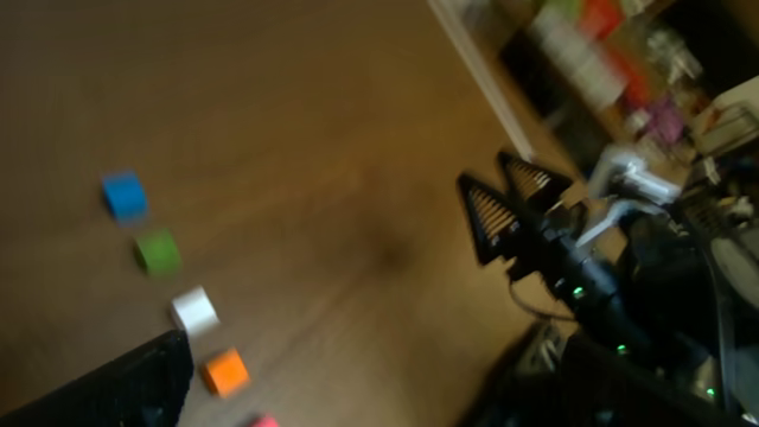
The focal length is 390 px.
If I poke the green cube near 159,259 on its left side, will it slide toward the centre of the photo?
Yes
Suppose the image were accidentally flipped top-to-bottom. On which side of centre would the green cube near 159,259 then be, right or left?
Left
